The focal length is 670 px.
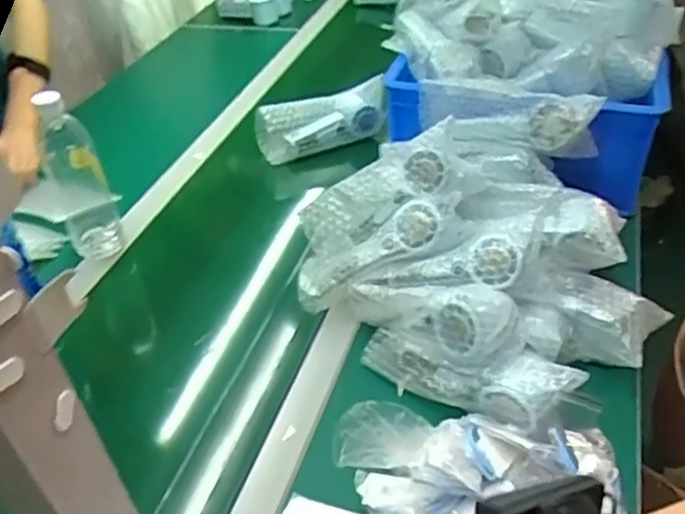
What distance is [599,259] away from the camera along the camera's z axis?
2.255ft

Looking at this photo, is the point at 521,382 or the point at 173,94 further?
the point at 173,94

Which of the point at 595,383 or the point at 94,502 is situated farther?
the point at 595,383

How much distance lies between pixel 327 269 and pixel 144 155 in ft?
3.96

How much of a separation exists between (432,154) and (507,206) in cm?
10.7

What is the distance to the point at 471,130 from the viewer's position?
78.6cm

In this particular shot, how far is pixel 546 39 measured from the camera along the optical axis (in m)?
0.84

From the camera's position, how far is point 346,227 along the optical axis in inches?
30.30

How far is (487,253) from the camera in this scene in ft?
2.22

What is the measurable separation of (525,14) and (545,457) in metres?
0.56

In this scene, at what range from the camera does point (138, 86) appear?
65.49 inches

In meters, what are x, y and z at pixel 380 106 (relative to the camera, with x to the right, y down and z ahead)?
(0.058, -0.228, 1.014)

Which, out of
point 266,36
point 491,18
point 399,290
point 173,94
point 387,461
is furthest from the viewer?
point 173,94

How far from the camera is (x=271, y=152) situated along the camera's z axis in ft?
3.41

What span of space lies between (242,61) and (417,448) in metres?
1.17

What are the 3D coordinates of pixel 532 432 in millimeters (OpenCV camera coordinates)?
(174, 161, 610)

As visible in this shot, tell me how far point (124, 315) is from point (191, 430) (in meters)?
0.24

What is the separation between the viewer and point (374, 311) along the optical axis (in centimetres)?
70.7

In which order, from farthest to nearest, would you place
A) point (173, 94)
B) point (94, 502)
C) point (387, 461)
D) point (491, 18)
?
point (173, 94), point (491, 18), point (387, 461), point (94, 502)

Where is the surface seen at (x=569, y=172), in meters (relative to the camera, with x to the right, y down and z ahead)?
(0.273, -0.102, 0.801)

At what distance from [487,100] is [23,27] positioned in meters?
0.75

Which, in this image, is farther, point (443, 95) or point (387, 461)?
point (443, 95)

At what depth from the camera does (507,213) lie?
0.75m
